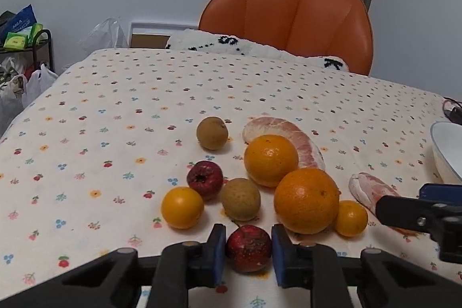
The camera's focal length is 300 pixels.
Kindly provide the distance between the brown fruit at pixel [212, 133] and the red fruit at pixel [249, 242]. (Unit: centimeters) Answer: Approximately 11.3 centimeters.
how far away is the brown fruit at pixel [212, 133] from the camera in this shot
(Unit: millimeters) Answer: Maybe 232 millimeters.
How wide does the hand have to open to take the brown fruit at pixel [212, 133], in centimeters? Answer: Something like 2.5 centimeters.
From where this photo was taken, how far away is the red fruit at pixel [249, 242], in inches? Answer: Looks like 5.6 inches.
